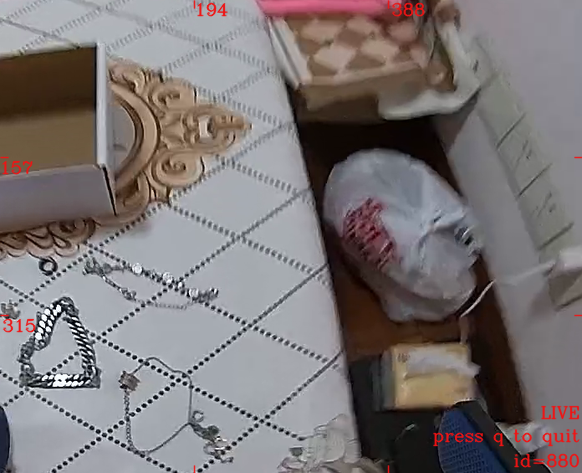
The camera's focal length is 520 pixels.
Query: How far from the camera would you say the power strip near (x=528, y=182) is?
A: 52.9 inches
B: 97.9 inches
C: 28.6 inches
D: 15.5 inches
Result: C
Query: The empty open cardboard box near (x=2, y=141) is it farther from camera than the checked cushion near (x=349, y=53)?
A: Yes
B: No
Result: B
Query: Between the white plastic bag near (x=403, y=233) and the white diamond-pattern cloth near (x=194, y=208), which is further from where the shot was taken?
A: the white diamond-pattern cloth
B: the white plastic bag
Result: B
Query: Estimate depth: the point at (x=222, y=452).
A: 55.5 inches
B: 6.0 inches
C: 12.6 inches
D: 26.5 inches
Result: C
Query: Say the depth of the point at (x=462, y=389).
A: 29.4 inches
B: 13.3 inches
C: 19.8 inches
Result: A
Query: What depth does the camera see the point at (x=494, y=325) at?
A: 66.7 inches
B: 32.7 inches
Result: B
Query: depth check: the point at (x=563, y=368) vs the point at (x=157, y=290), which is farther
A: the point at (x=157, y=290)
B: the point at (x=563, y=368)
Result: B
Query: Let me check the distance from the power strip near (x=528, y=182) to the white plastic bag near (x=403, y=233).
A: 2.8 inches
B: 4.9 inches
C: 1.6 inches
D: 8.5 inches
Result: D
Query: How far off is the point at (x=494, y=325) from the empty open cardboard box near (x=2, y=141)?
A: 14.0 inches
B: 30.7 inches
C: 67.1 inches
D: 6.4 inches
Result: B
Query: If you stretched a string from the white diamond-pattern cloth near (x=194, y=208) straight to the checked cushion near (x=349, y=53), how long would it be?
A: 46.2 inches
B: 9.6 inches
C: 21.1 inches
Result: C
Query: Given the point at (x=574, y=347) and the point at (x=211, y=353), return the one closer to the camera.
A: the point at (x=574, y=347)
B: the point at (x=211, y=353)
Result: B
